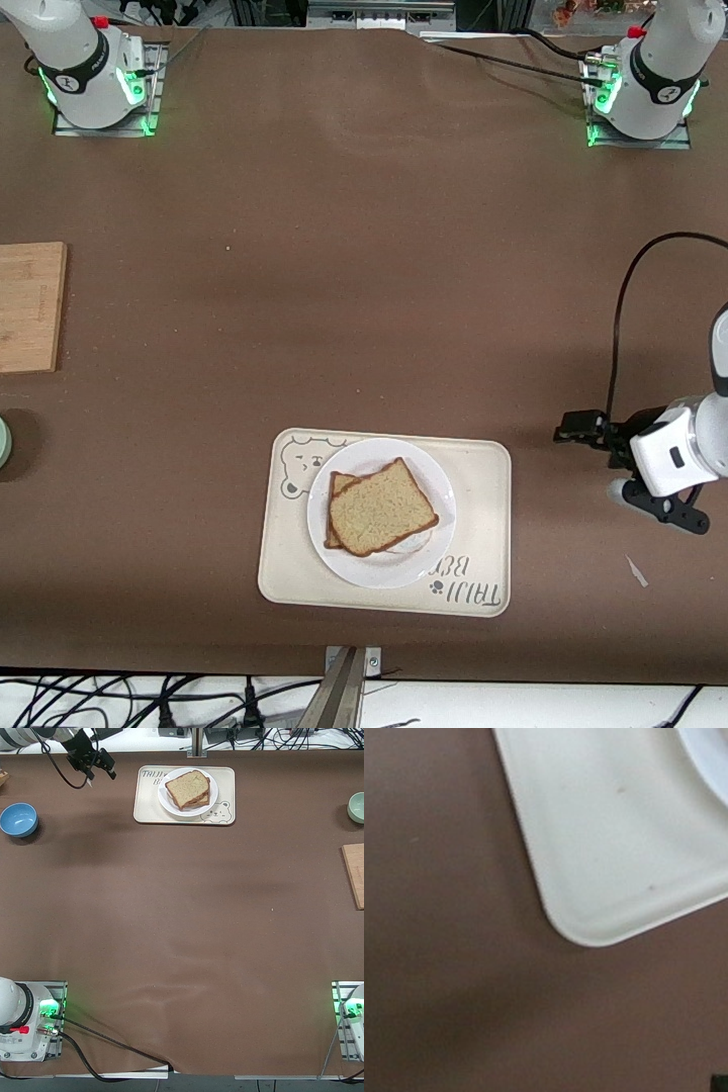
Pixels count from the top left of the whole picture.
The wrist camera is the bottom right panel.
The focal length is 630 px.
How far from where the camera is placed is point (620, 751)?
0.348m

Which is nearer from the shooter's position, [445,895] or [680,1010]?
[445,895]

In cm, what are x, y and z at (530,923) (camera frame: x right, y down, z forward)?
(-0.9, 0.6, 34.8)

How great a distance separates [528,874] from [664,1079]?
15.8 centimetres

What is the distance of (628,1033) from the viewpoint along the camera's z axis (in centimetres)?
38.1

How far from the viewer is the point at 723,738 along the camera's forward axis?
0.344 meters

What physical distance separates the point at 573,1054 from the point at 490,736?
0.185 meters

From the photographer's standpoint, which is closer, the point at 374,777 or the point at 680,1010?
the point at 374,777

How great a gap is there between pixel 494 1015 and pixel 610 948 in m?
0.076

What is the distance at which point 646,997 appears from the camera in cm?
38.1

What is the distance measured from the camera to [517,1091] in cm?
36.3

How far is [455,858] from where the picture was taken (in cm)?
32.9

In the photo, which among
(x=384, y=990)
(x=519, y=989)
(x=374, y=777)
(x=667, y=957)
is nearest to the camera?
(x=374, y=777)

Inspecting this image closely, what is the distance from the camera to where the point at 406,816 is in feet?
1.039

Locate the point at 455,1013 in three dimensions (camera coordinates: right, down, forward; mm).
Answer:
(-48, 55, 343)

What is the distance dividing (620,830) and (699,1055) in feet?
0.504

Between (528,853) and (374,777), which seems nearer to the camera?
(374,777)

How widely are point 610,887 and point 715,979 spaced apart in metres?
0.096

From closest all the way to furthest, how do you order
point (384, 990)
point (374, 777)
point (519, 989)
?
point (374, 777)
point (384, 990)
point (519, 989)

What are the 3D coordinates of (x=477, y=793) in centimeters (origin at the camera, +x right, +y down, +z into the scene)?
(-3.5, -6.1, 32.6)

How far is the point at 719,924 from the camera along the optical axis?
0.390m

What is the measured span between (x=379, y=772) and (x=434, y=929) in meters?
0.085

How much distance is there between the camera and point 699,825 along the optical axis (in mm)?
373
